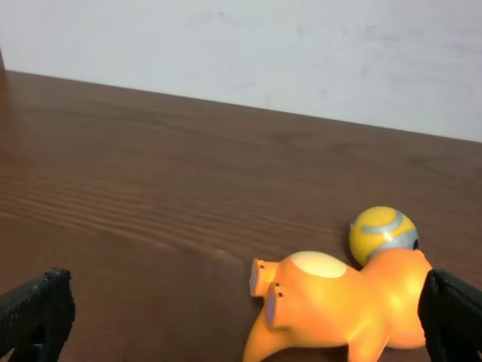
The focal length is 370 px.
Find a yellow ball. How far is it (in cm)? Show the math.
Pixel: (385, 231)
Edges: (349, 242), (411, 222)
Size in pixels = √((411 - 349)² + (242 - 222)²) = 65 px
Real size ≈ 5.4 cm
Distance from the camera = focal length × real size / size in pixels = 370 × 5.4 / 65 = 30.7 cm
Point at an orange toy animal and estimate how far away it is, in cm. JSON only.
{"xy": [334, 306], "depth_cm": 22.0}
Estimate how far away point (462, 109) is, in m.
0.560
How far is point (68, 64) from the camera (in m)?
0.628
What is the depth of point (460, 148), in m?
0.563
